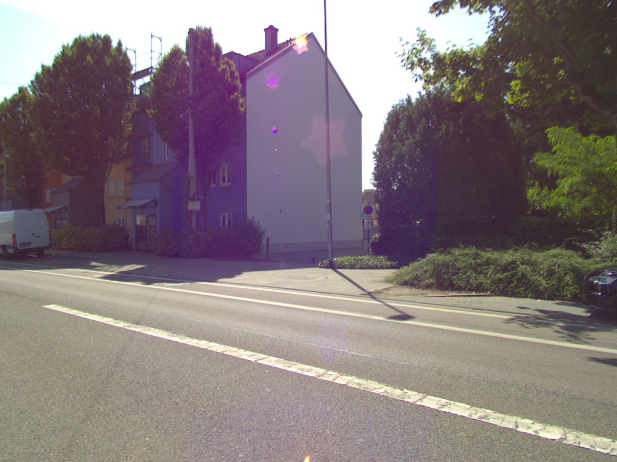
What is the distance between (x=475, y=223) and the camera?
15867 millimetres

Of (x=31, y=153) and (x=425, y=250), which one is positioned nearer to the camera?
(x=425, y=250)

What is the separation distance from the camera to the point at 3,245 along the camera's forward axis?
24.4m

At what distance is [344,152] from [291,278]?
1862 centimetres

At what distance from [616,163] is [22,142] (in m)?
36.5

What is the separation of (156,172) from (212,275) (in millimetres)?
13632

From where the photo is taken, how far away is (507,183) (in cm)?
1559

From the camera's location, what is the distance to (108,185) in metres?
33.2

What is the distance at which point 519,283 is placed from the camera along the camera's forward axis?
10834 millimetres

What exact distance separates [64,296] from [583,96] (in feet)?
44.4

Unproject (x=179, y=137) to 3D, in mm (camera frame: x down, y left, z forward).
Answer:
(-4490, 6379, 22318)

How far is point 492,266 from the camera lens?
11.6 meters

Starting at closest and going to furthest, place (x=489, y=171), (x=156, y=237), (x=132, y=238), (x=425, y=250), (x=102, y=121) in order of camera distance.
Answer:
(x=489, y=171) → (x=425, y=250) → (x=156, y=237) → (x=102, y=121) → (x=132, y=238)

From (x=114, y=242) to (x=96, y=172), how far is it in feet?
15.0

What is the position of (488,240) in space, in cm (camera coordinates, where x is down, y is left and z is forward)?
(30, -575, 1531)

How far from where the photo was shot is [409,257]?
16.6 metres

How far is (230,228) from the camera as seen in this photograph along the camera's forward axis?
23798 mm

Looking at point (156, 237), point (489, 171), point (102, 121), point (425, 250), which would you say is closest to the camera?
point (489, 171)

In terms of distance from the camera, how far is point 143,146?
30.6 metres

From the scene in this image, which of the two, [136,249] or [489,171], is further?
[136,249]

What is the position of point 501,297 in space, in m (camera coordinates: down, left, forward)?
(1.41, -4.19, 10.51)

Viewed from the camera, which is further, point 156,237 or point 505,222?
point 156,237

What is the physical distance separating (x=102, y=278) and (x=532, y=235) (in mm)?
13660
